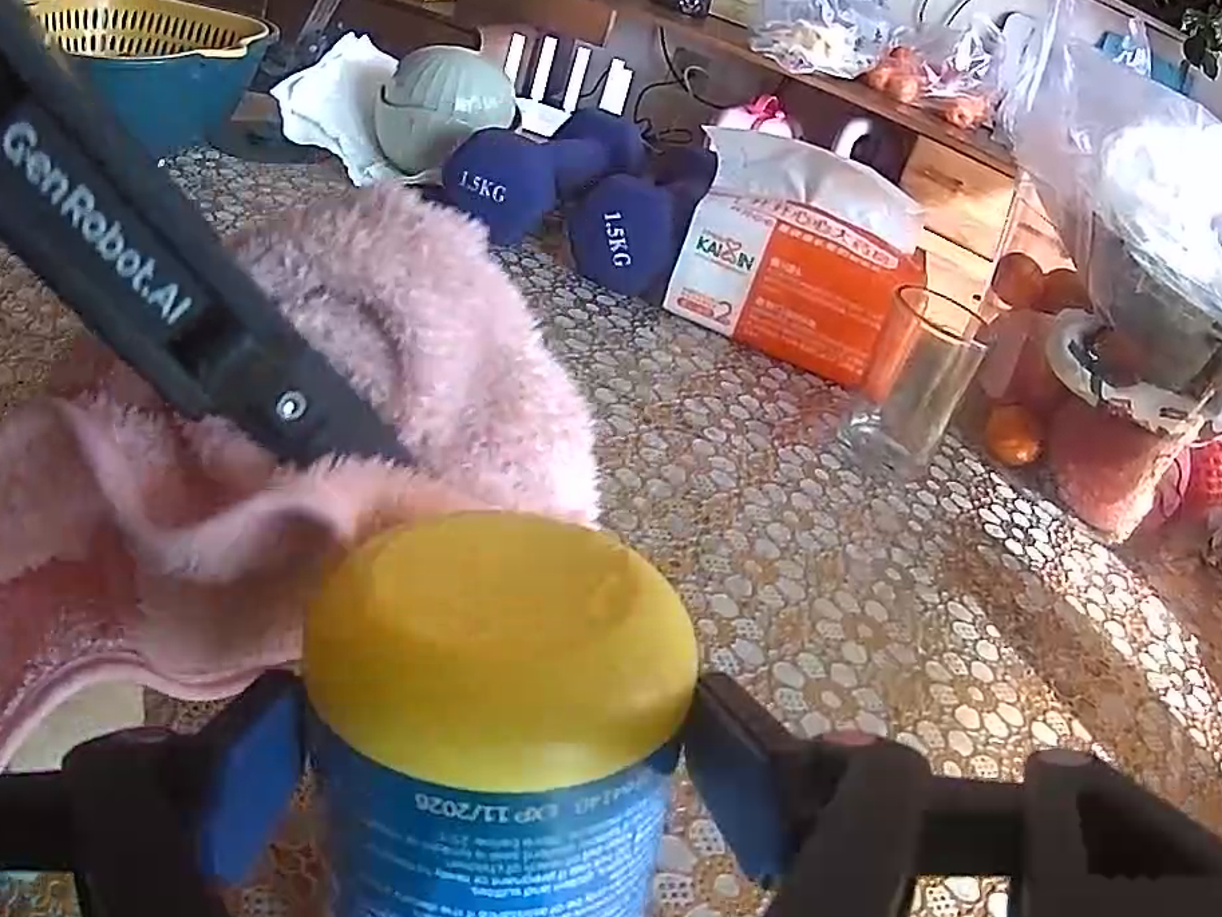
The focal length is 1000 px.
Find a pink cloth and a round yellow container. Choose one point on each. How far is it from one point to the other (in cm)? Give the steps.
Pink cloth: pixel (94, 504), depth ≈ 16.6 cm
Round yellow container: pixel (503, 672), depth ≈ 11.6 cm
Gap in the image plane ≈ 7.4 cm
Depth gap = 16.6 − 11.6 = 5.0 cm
Straight-line distance = √(gap in the image plane² + depth gap²) = √(7.4² + 5.0²) = 8.9 cm
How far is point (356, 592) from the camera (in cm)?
12.0
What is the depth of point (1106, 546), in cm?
45.2
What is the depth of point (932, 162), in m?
1.50
